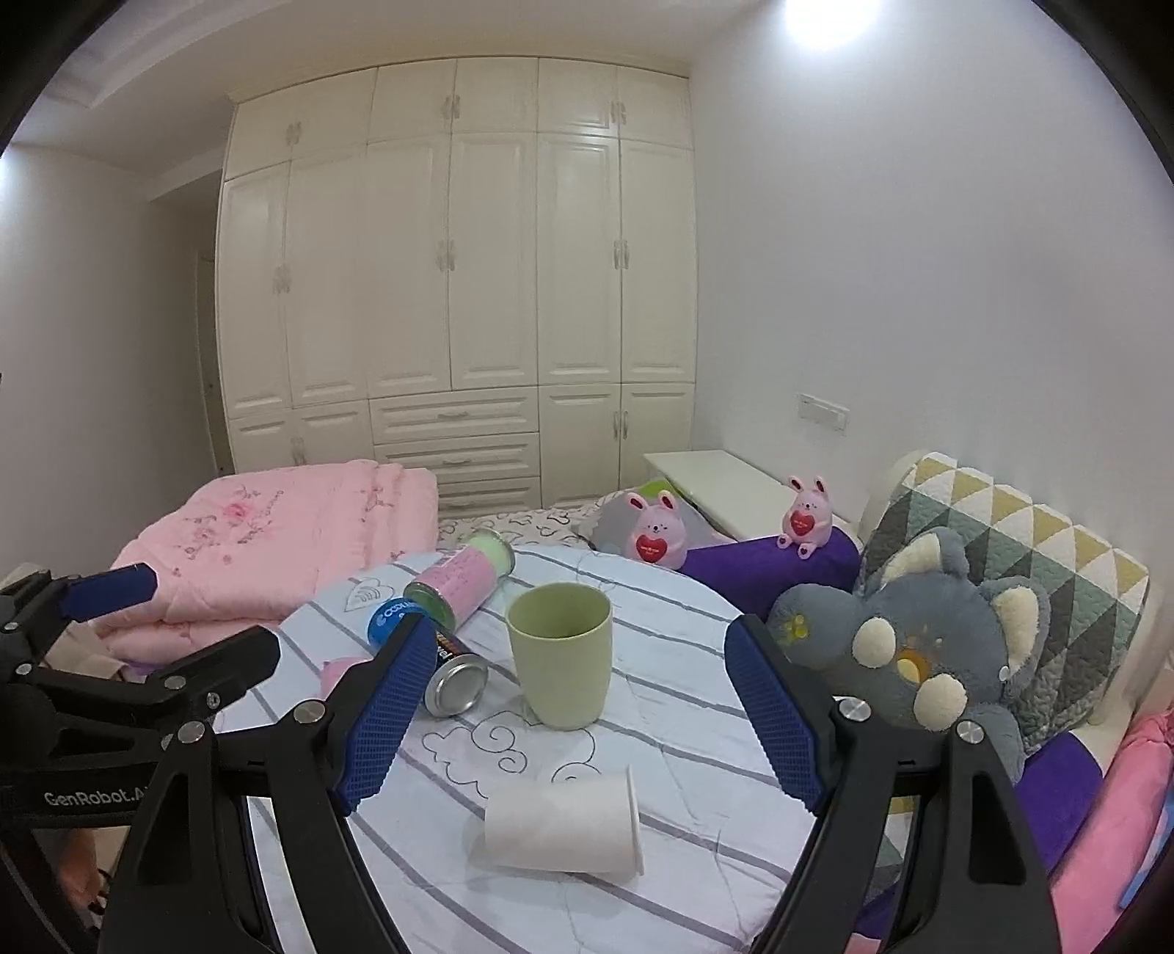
will need to grip the pale green cup near (560, 624), how wide is it Answer: 69 millimetres.
The white paper cup near (585, 823) is how far from the camera? Answer: 197 millimetres.
Need the closer of the grey plush toy and the pale green cup near (560, 624) to the camera. Answer: The pale green cup.
distance from camera to the pink quilt near (254, 544)? Answer: 899 millimetres.
